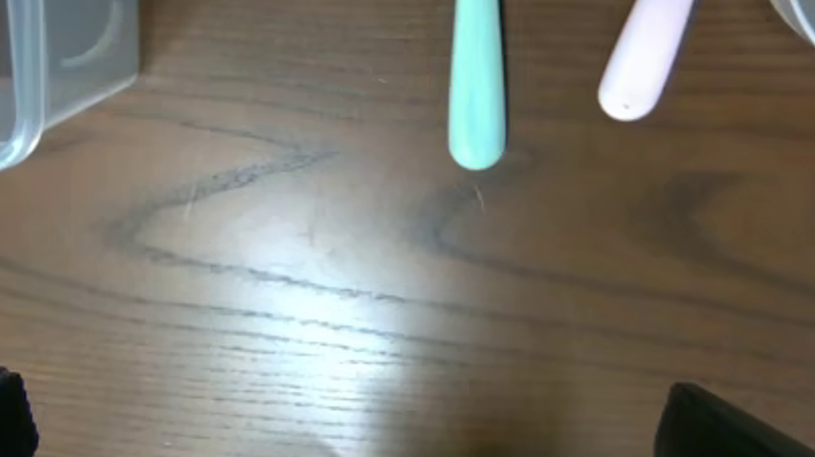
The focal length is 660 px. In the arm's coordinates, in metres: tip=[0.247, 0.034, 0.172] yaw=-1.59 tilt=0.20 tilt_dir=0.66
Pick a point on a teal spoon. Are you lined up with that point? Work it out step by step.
Teal spoon: pixel (472, 144)
Where the gripper would land: (393, 154)
Offset right in the image ≈ 0.031 m
Offset up in the image ≈ 0.008 m
Image right, in the arm's axes = (cos(yaw), sin(yaw)) = (cos(-1.59), sin(-1.59)) = (-0.019, -1.000)
Image up, in the arm's axes = (-sin(yaw), cos(yaw)) = (1.000, -0.019)
Move = offset right * image right + offset up * image up = 0.031 * (-0.019, -1.000) + 0.008 * (1.000, -0.019) = (0.007, -0.031) m
Target = tip + move = (0.247, 0.034) + (0.007, -0.031) = (0.254, 0.003) m
Distance to move = sqrt(0.007^2 + (-0.031)^2) = 0.032 m
Lined up (within 0.02 m)? 0.032 >= 0.02, so no
